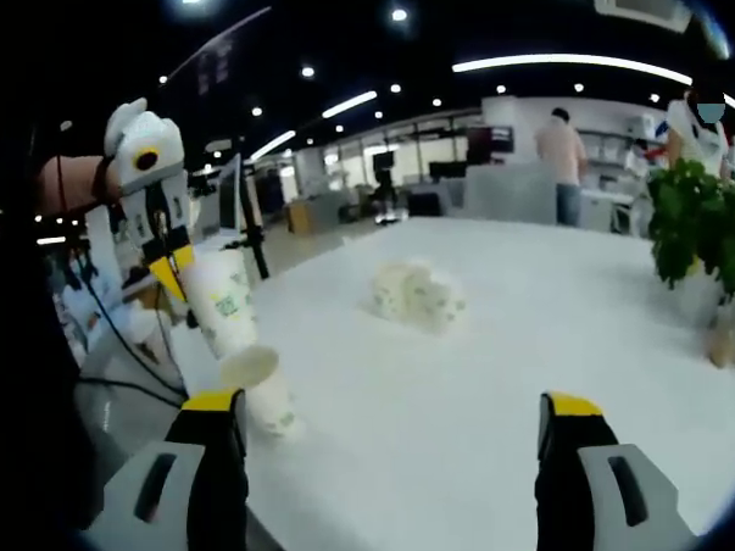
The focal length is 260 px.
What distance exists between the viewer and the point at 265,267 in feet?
2.988

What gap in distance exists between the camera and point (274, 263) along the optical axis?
4.099m

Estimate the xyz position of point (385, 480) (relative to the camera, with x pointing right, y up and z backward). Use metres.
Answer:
(0.012, -0.188, -0.183)

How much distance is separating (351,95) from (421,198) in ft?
8.105

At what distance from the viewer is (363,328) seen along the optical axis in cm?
44.0

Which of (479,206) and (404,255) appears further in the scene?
(479,206)

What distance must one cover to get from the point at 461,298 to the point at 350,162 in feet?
19.948

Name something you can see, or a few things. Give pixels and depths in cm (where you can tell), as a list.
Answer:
- white table (499,374): 27.7 cm
- potted plant (700,228)

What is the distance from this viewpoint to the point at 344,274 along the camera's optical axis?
0.702m

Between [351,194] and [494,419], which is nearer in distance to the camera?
[494,419]

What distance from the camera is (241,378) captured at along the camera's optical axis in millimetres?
231

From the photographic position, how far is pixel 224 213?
80.7 cm

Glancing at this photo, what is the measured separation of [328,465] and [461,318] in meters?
0.290

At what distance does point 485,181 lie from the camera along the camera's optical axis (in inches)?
41.36

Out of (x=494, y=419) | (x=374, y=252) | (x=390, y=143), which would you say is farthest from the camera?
(x=390, y=143)

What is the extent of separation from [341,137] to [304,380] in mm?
6367

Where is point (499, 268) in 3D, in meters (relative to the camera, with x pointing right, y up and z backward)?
(0.317, 0.018, -0.570)

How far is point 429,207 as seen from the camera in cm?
452.1
